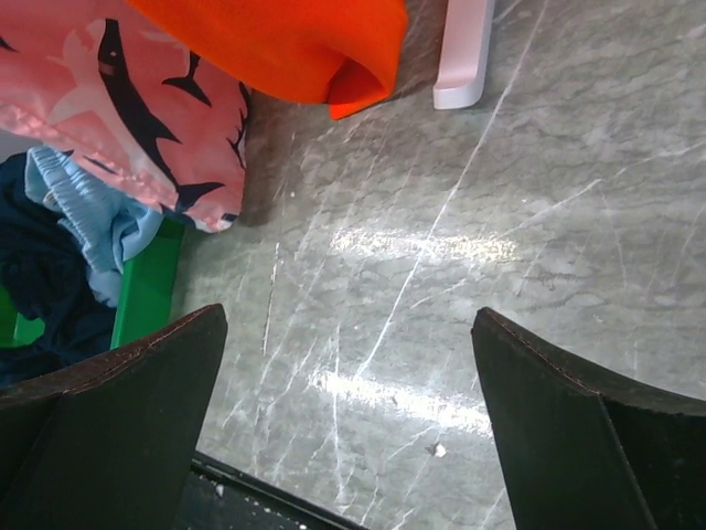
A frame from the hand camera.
I want to know how far the surface at (371, 56) is from the camera. Measure in cm. Answer in JSON. Answer: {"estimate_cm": 28.0}
The surface at (169, 264) — depth? Measure in cm. Answer in JSON. Answer: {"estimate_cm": 45.2}
please estimate depth for the surface at (399, 343)
Measure in cm. Answer in JSON. Answer: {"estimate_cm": 32.7}
